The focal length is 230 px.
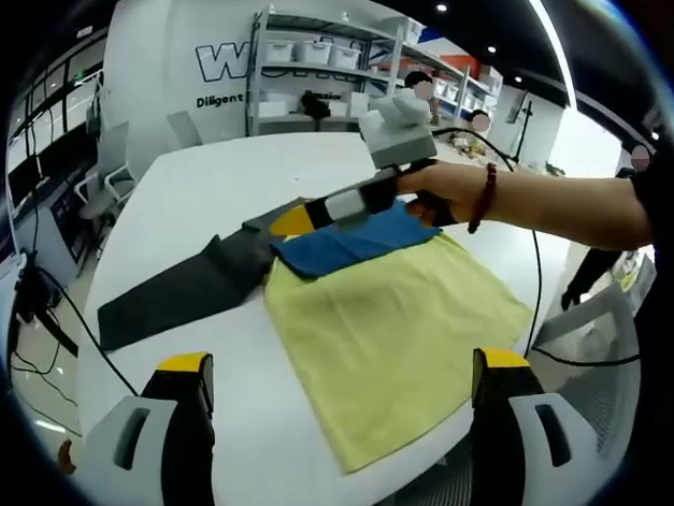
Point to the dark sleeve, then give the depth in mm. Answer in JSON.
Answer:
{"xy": [180, 290], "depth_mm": 251}

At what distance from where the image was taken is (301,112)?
6.835 feet

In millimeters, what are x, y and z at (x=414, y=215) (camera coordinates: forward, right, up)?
(231, 82, 40)

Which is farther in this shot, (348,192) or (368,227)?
(368,227)

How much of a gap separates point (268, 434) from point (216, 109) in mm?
2747

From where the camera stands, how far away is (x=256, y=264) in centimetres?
27.5

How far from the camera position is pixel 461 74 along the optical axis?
7.681 ft

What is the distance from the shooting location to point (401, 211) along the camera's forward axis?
0.46 metres

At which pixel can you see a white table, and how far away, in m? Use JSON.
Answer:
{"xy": [195, 189], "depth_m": 0.474}

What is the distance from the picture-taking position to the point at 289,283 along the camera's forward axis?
0.29 m

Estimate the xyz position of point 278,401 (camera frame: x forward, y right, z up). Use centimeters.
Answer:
(17.6, -5.5, -13.8)

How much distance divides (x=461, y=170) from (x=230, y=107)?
105.31 inches

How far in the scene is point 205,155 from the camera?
0.70 m

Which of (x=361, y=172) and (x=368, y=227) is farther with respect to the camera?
(x=361, y=172)

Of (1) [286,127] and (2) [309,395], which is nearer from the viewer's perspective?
(2) [309,395]

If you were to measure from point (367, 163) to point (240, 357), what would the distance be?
68.2 centimetres

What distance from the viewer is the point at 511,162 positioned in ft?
4.67

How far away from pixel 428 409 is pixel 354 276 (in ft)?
0.65

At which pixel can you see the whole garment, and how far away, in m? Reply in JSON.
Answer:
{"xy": [368, 305], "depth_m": 0.276}

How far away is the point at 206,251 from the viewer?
30.7cm
